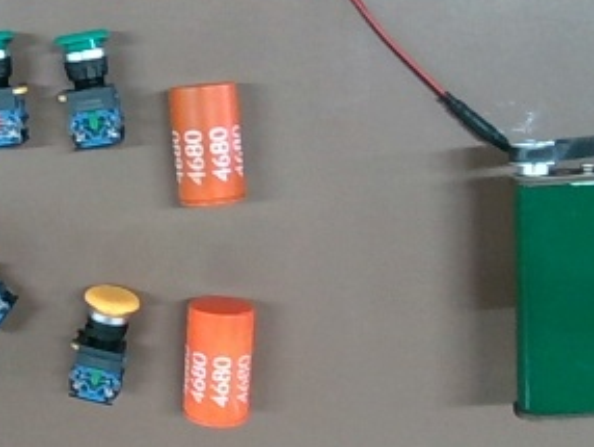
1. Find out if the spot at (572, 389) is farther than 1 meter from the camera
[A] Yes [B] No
[B]
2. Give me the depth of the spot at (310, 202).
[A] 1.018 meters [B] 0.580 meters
[B]
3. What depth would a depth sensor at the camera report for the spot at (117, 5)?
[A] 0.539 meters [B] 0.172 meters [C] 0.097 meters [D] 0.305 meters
[A]
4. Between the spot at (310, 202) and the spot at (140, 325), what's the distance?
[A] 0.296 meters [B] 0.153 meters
[B]
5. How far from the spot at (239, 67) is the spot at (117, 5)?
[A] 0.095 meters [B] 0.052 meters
[A]
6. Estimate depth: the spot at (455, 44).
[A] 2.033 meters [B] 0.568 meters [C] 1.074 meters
[B]
